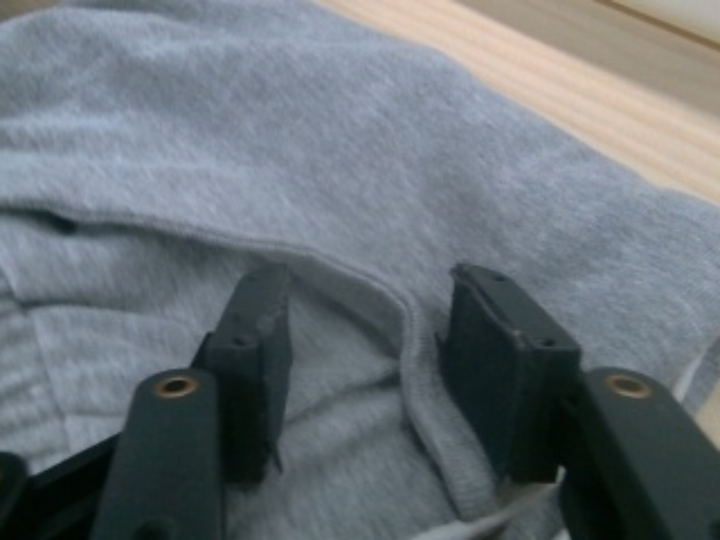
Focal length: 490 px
lens-to-grey garment at pixel column 187, row 145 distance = 4.9 inches
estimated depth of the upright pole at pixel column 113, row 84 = not visible
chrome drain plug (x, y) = not in view
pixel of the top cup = can't see any top cup
